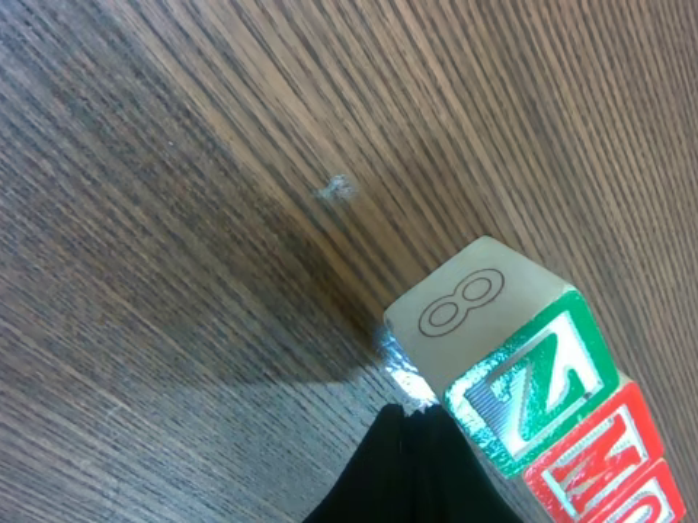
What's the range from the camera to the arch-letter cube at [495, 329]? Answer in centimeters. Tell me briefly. From the viewpoint of this photo, the arch-letter cube at [495, 329] is 8.1 cm away.
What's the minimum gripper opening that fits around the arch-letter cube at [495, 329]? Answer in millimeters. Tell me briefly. The real-world width of the arch-letter cube at [495, 329] is close to 29 mm.
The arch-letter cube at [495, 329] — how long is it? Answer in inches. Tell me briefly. The longest visible dimension of the arch-letter cube at [495, 329] is 1.6 in.
